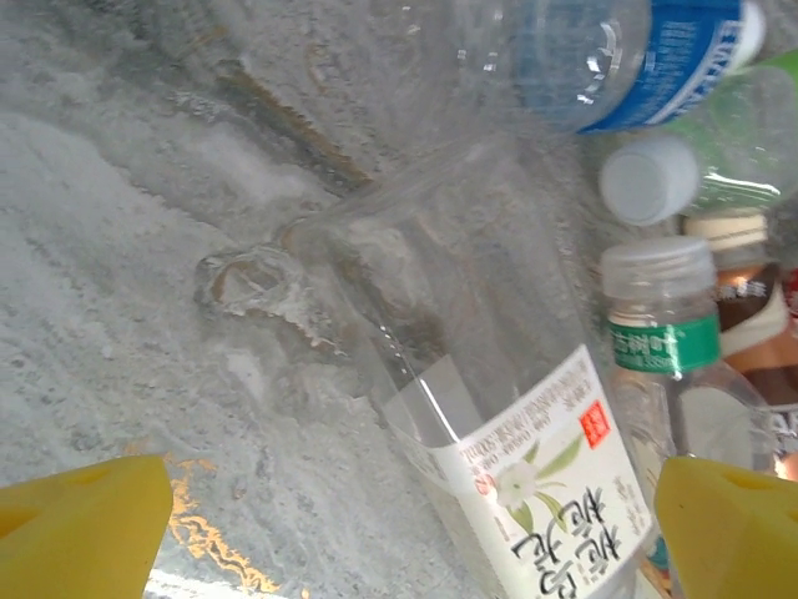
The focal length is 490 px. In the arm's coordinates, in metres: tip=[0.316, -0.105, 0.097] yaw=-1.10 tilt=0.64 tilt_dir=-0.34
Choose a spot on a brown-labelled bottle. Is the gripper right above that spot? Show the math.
Brown-labelled bottle: at (757, 327)
Where the gripper would land: (297, 400)
Error right in the image ≈ 0.198 m
Error up in the image ≈ 0.019 m
Image right, in the arm's axes = (cos(yaw), sin(yaw)) = (cos(-1.10), sin(-1.10)) = (0.454, -0.891)
Image up, in the arm's axes = (-sin(yaw), cos(yaw)) = (0.891, 0.454)
Move = error right · image right + error up · image up = 0.198 · (0.454, -0.891) + 0.019 · (0.891, 0.454) = (0.107, -0.168) m
Goal = tip + move = (0.316, -0.105) + (0.107, -0.168) = (0.423, -0.273) m
Length of the move = √(0.107² + (-0.168)²) = 0.199 m
Lined up (within 0.02 m)? 0.199 ≥ 0.02, so no
